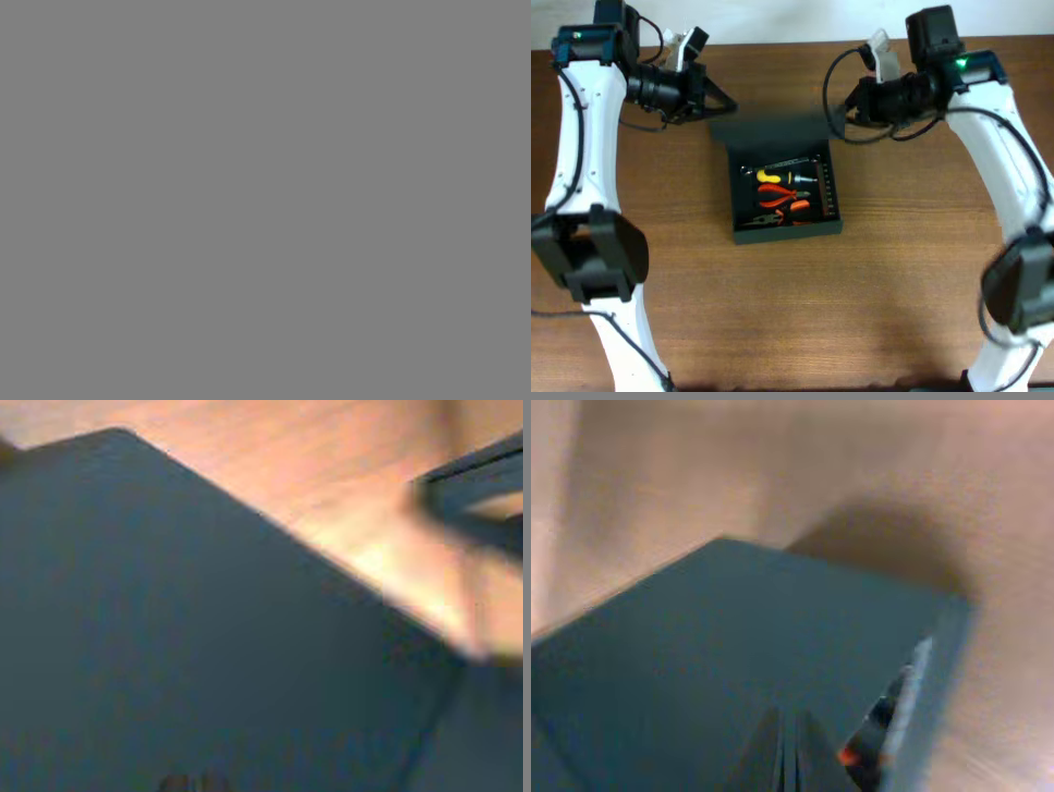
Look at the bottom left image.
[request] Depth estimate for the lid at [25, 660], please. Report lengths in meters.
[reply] 0.192m.
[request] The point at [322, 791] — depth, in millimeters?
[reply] 186mm.
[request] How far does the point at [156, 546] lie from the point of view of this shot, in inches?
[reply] 9.6in.
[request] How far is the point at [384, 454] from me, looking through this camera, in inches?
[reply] 27.6in.
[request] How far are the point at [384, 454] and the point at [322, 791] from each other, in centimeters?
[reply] 56.9cm.
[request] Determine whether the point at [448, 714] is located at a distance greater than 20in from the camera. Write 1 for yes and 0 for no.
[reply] 0
